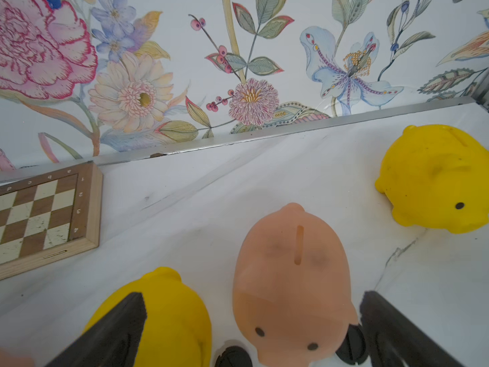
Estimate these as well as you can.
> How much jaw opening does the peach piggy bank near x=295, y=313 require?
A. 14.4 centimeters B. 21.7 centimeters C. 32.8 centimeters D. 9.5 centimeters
D. 9.5 centimeters
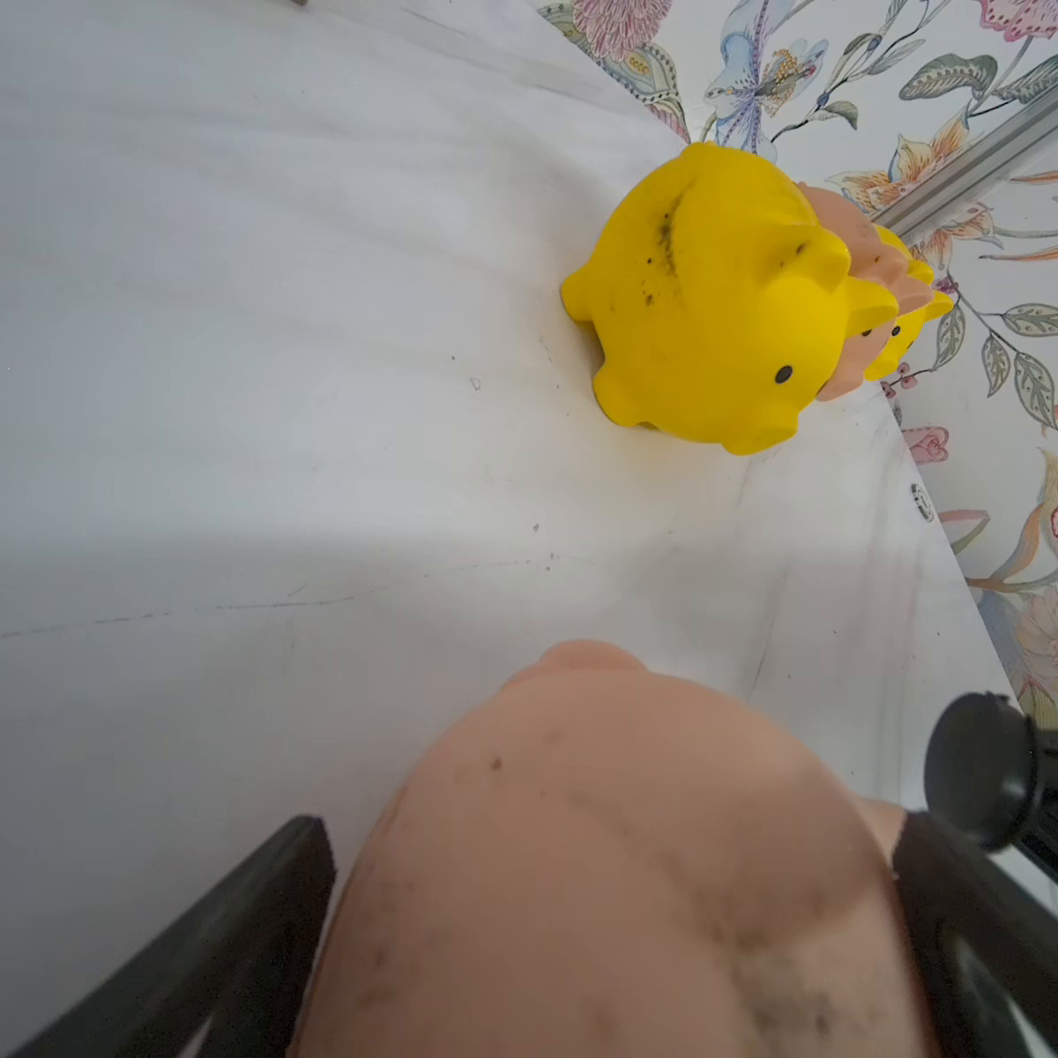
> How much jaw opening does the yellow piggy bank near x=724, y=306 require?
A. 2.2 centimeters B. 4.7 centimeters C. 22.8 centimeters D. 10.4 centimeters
D. 10.4 centimeters
